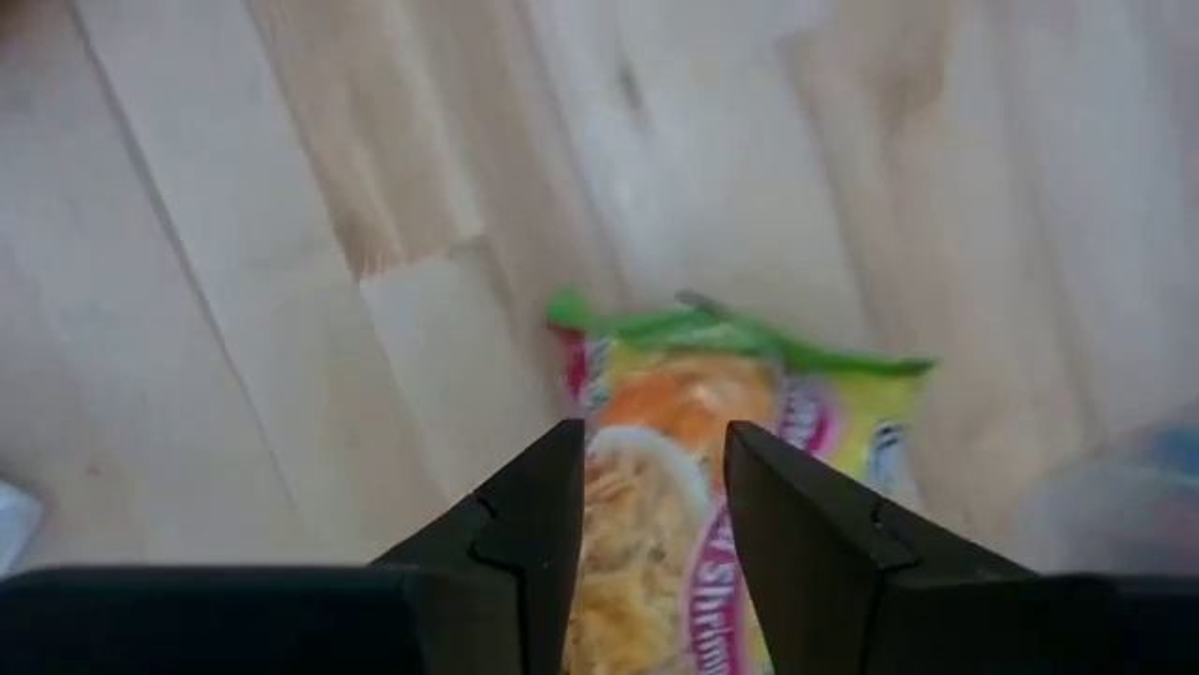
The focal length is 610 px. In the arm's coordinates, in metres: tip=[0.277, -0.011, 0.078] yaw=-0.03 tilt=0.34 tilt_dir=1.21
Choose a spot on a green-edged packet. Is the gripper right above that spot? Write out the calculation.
Green-edged packet: at (722, 405)
Going straight down, the gripper lands at: (620, 405)
Gap right in the image ≈ 0.027 m
Gap up in the image ≈ -0.001 m
Image right, in the arm's axes = (cos(yaw), sin(yaw)) = (cos(-0.03), sin(-0.03)) = (1.000, -0.030)
Image up, in the arm's axes = (-sin(yaw), cos(yaw)) = (0.030, 1.000)
Move = gap right × image right + gap up × image up = 0.027 × (1.000, -0.030) + (-0.001) × (0.030, 1.000) = (0.027, -0.002) m
Target = tip + move = (0.277, -0.011) + (0.027, -0.002) = (0.304, -0.013) m
Distance to move = √(0.027² + (-0.002)²) = 0.027 m
Lined up (within 0.02 m)? 0.027 ≥ 0.02, so no
